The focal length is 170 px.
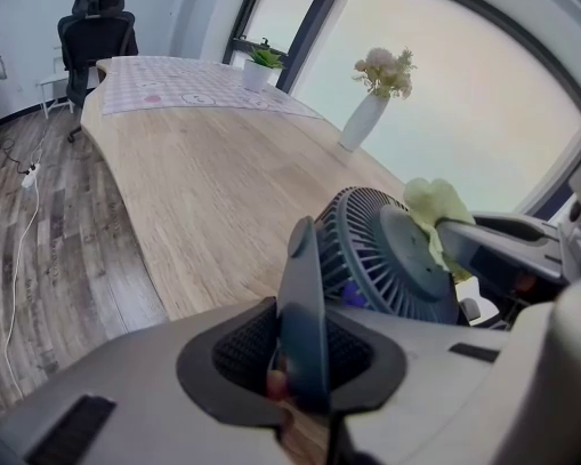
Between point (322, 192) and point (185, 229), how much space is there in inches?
8.02

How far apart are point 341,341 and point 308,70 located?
1.457 meters

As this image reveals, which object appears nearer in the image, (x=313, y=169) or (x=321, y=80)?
(x=313, y=169)

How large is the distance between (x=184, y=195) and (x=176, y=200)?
0.40 inches

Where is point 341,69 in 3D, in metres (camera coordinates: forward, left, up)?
(0.779, -0.328, 1.009)

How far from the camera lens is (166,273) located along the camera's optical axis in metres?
0.116

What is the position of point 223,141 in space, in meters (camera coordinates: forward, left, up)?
(0.241, 0.108, 0.144)

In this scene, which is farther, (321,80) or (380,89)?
(321,80)

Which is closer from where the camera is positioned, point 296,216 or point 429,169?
point 296,216

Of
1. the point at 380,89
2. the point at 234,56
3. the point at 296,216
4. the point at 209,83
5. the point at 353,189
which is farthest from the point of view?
the point at 234,56

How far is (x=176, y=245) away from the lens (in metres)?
0.132

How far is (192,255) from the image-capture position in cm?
13.3

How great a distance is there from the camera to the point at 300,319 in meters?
0.100

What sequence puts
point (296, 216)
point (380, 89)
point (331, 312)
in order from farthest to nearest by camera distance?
point (380, 89), point (296, 216), point (331, 312)

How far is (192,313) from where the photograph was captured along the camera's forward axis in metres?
0.111

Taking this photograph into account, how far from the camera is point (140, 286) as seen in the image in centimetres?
10.4

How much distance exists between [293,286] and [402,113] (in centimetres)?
107.0

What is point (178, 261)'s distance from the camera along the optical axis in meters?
0.126

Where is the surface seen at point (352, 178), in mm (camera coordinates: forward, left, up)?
(357, -137, 117)

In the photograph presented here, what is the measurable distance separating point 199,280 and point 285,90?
1.391 m

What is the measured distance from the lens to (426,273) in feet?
0.368

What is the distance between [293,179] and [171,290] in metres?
0.213

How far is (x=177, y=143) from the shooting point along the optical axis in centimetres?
19.7
